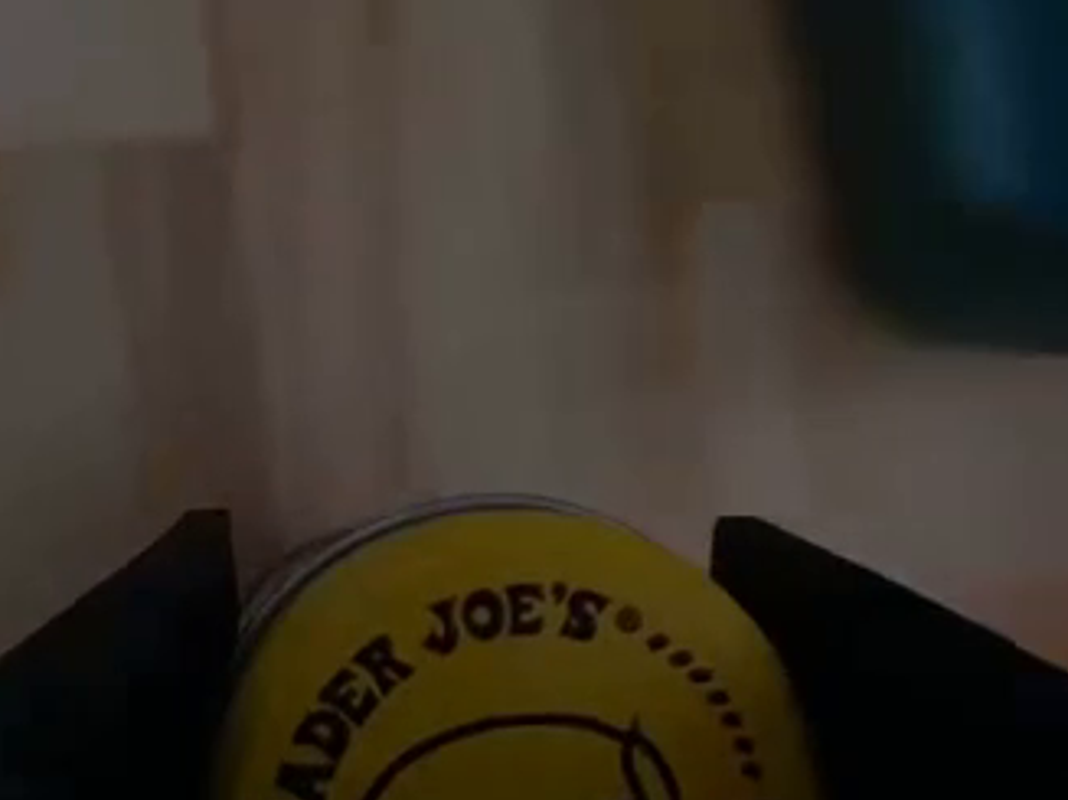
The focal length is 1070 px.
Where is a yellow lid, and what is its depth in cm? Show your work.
Position in the image: (514, 785)
Edges: (223, 734), (801, 734)
Apparent span = 801 − 223 = 578 px
Actual span ≈ 4.2 cm
Distance = focal length × actual span ÷ apparent span = 1070 × 4.2 ÷ 578 = 7.8 cm
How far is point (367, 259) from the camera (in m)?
0.21
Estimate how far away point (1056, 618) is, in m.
0.25
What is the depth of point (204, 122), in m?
0.20
